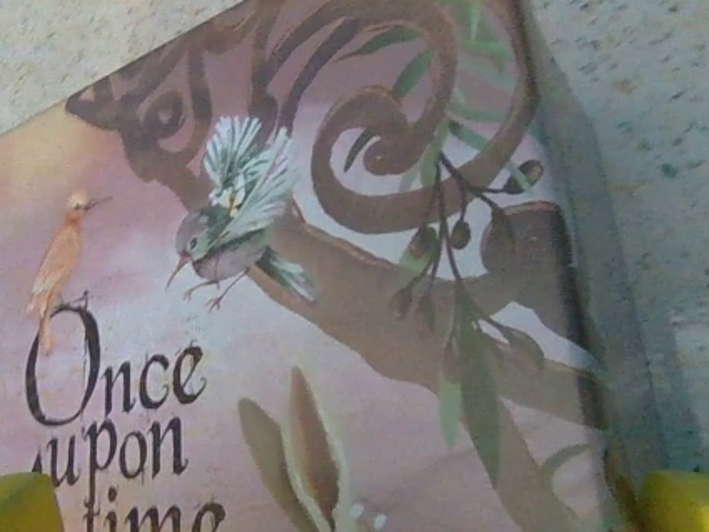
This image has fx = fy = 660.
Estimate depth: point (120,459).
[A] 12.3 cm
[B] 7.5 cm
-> A
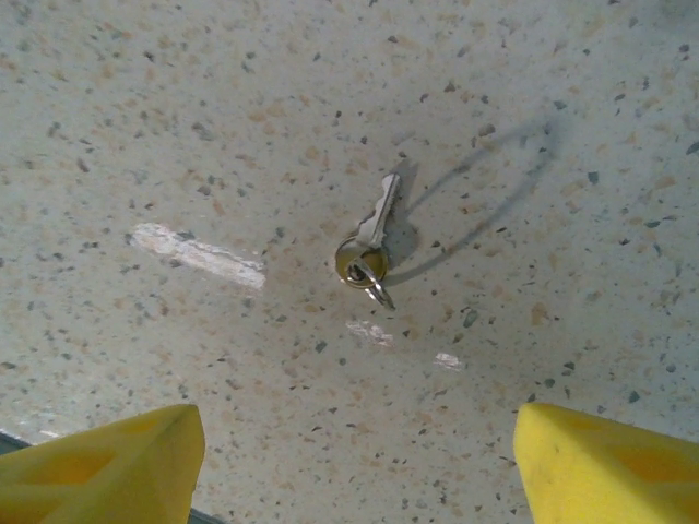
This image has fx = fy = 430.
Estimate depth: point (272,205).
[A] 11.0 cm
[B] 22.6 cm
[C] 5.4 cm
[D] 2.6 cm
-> A
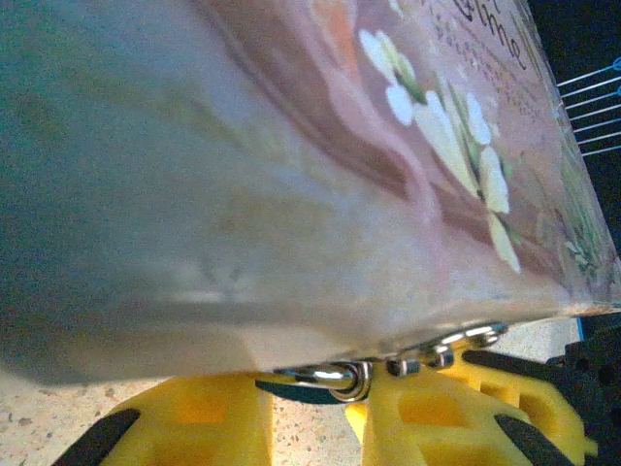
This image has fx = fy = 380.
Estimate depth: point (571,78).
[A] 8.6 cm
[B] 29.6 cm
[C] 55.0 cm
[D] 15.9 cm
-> C
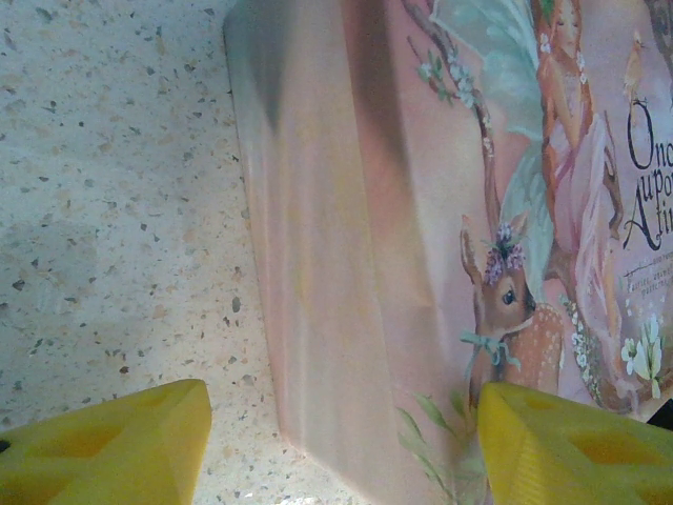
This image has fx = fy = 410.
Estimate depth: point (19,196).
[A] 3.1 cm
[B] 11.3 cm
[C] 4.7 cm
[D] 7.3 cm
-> B
